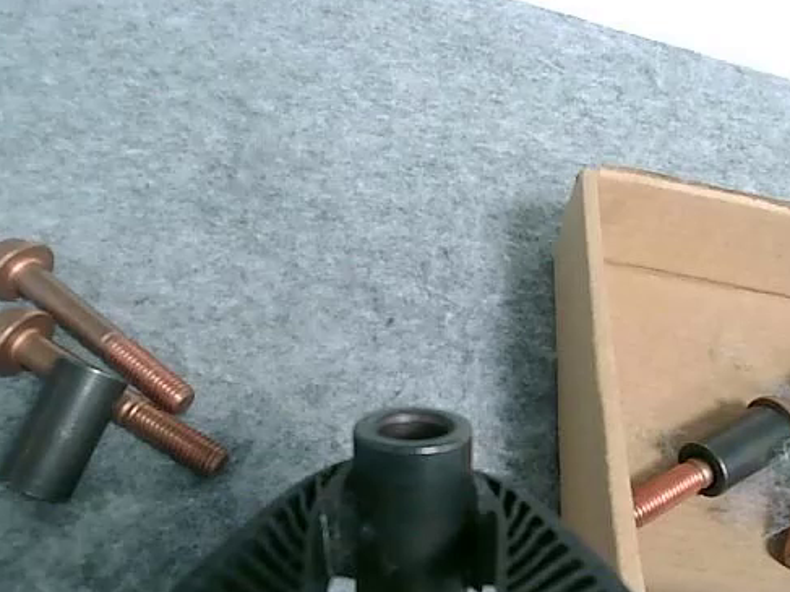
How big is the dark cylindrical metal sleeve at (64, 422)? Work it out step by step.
Physical size ≈ 3.3 cm
Edges: (29, 494), (92, 367)
Size in the image = √((92 - 29)² + (494 - 367)²) = 142 px
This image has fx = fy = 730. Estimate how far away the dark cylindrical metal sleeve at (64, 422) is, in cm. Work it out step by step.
Distance from the camera = focal length × physical size / size in the image = 730 × 3.3 / 142 = 17.0 cm
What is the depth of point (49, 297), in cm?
20.8
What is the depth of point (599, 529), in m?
0.176
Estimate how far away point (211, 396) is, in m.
0.210
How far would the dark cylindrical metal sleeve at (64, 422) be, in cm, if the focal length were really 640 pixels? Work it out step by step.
Distance from the camera = focal length × physical size / size in the image = 640 × 3.3 / 142 = 14.9 cm
